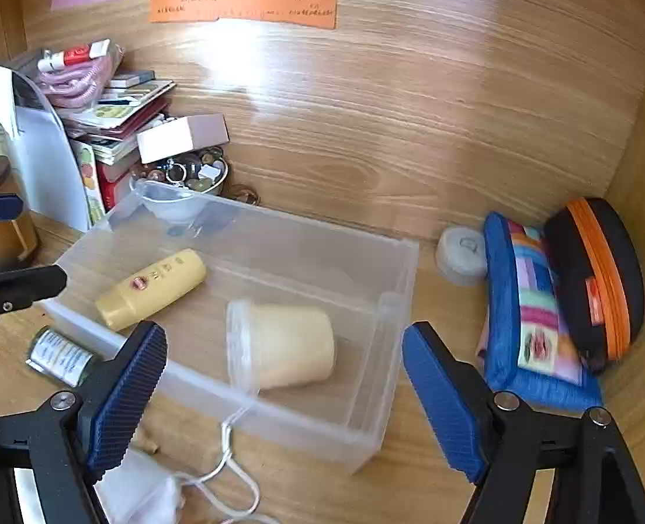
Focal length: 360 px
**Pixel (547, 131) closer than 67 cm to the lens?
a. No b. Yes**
b

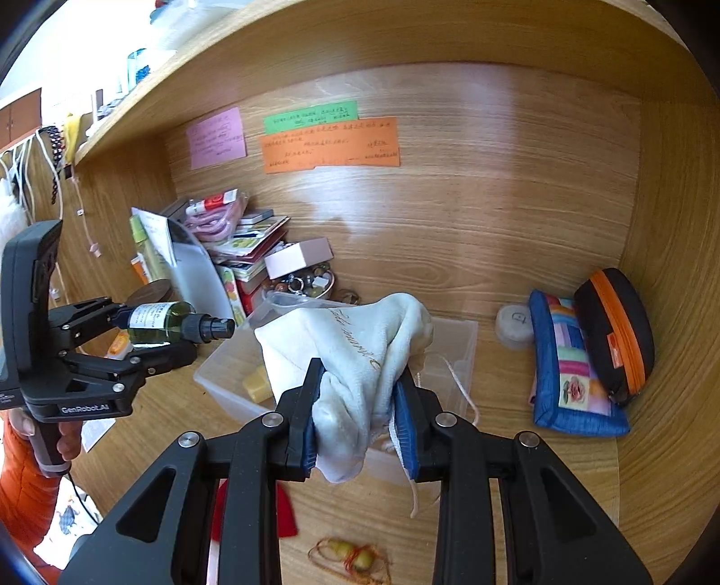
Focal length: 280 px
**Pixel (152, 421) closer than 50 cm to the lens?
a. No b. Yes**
b

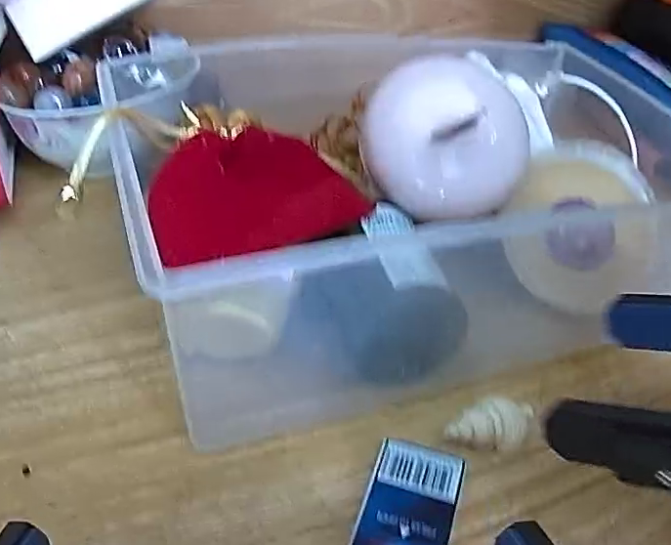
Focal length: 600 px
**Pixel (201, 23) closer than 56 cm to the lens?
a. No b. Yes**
b

